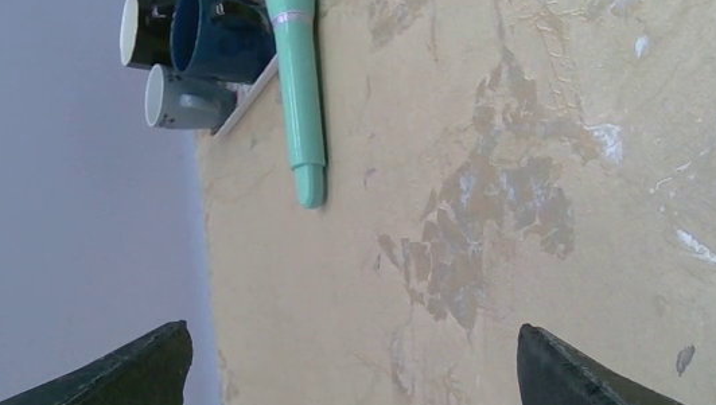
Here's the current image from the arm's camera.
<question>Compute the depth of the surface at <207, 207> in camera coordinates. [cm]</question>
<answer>approx. 76.2 cm</answer>
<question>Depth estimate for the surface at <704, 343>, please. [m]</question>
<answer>approx. 0.239 m</answer>
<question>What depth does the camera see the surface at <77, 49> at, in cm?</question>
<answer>approx. 83.0 cm</answer>
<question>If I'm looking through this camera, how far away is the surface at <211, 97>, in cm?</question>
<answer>approx. 66.4 cm</answer>
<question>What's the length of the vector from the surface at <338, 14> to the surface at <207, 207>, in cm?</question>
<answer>approx. 34.5 cm</answer>
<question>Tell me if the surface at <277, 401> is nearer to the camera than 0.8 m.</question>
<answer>yes</answer>
